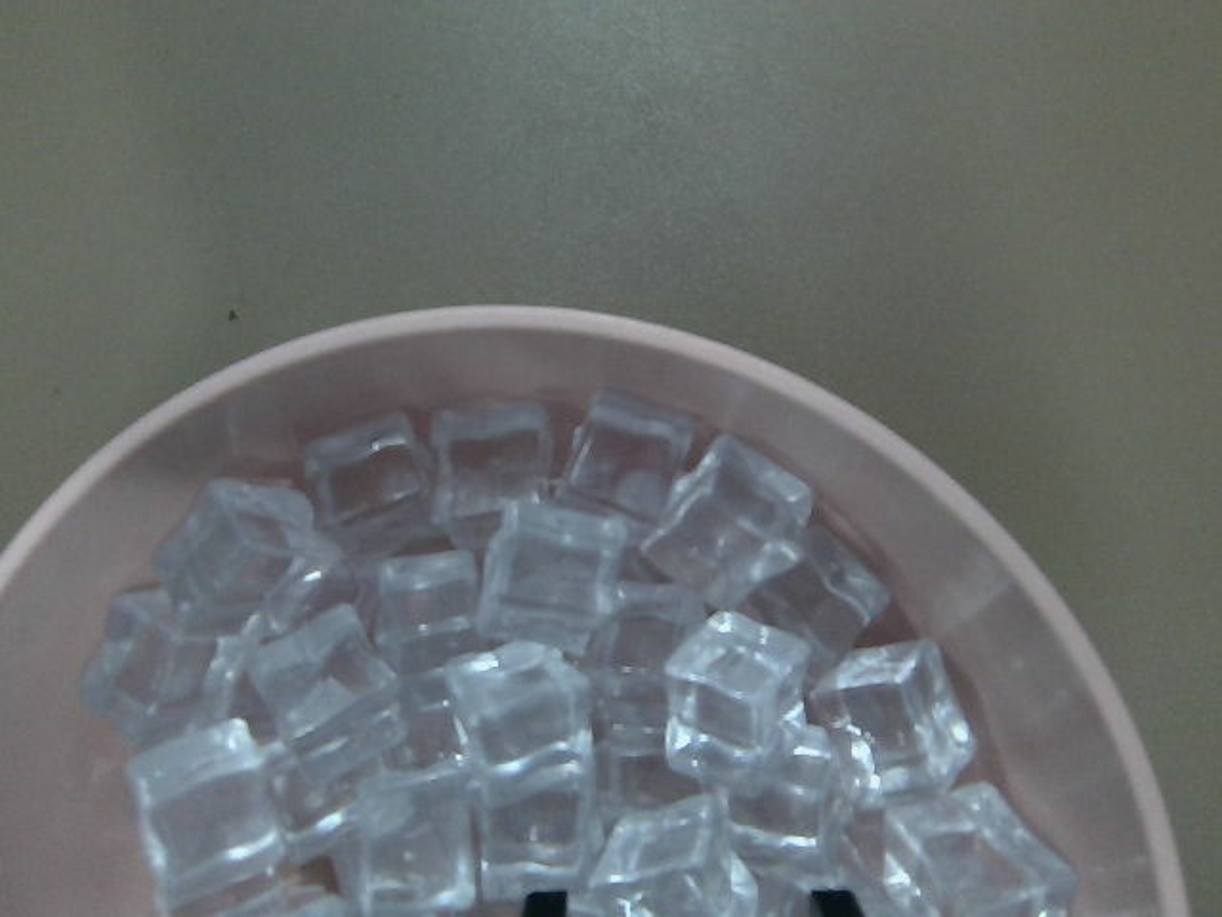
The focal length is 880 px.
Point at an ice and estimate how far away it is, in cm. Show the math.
Pixel: (736, 482)
Edges: (692, 587), (773, 465)
Span in the image = √((773 - 692)² + (587 - 465)²) = 146 px
Actual span ≈ 3.4 cm
Distance = focal length · actual span / span in the image = 880 · 3.4 / 146 = 20.5 cm
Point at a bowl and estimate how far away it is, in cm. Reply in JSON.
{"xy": [1062, 749], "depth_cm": 20.5}
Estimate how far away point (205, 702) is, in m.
0.189
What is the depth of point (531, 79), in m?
0.236
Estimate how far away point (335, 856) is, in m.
0.186
